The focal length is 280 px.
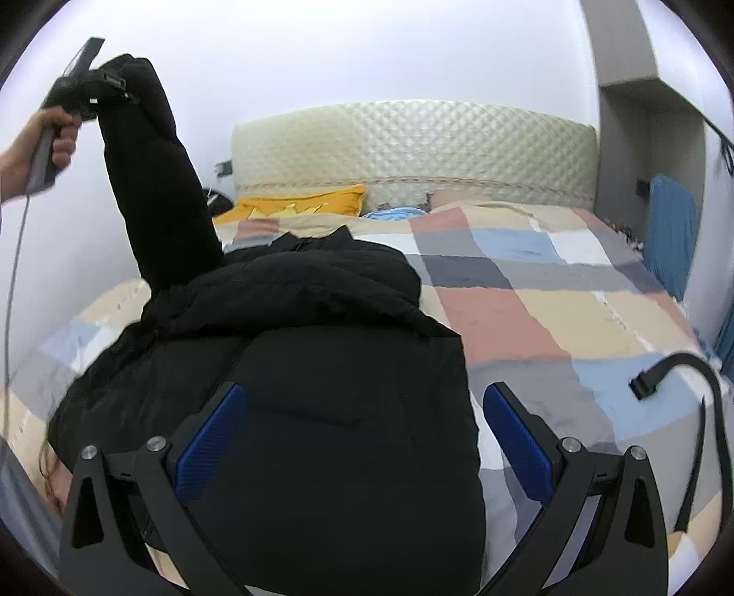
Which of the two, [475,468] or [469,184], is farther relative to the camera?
[469,184]

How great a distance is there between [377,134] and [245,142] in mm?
633

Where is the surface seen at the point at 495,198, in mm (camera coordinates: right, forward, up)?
(513, 975, 412)

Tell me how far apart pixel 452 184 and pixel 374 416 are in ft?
3.298

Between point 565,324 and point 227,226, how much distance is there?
3.493ft

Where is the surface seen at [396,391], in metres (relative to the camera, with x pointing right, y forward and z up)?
(0.032, 0.273, -0.088)

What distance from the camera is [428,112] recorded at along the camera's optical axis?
89.4cm

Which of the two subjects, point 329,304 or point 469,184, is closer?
point 329,304

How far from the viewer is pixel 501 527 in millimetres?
160

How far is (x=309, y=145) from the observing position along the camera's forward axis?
1050 mm

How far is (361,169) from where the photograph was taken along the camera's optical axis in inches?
41.76

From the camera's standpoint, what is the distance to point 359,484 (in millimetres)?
182

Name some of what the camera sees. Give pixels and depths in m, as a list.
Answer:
- jacket (320, 389): 0.267 m

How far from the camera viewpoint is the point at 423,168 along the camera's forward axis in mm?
1005

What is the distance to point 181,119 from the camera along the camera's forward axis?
3.725ft

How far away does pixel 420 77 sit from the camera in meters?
0.867

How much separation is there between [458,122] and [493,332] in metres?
0.898

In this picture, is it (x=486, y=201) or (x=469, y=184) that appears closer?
(x=486, y=201)
